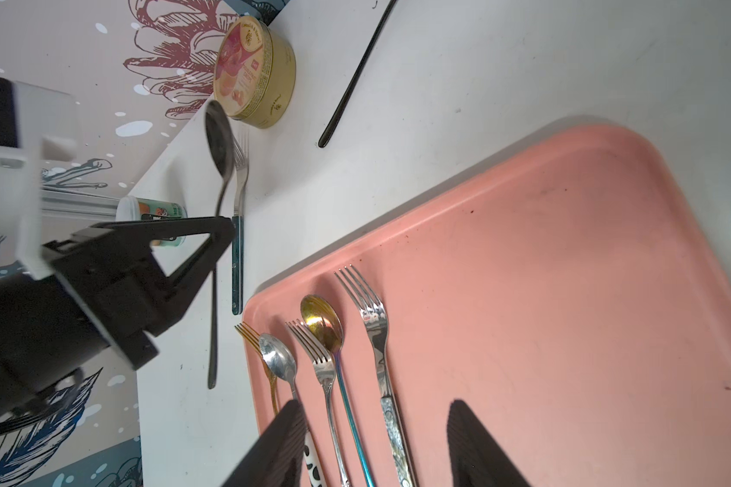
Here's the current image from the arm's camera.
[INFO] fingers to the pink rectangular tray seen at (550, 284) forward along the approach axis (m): 0.089
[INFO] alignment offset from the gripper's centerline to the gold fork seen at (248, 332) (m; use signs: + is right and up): (-0.142, -0.134)
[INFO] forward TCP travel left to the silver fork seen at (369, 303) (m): 0.145
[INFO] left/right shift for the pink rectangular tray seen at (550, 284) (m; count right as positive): +0.107
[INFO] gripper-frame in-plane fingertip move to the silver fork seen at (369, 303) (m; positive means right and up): (-0.006, -0.064)
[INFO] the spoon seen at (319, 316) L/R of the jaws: left
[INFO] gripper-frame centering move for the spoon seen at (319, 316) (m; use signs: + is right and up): (-0.049, -0.076)
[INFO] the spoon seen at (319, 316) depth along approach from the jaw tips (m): 0.143
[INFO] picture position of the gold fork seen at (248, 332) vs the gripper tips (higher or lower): higher
